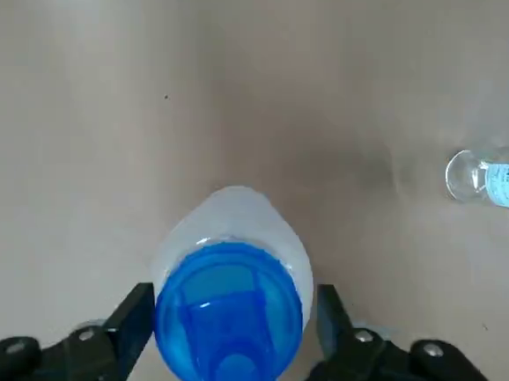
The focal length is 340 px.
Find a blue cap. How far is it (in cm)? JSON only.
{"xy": [229, 324], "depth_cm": 12.4}
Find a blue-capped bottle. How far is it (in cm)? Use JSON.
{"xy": [232, 274], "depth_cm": 13.2}
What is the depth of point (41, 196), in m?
0.37
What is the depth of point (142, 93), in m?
0.37
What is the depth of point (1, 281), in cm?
37.2
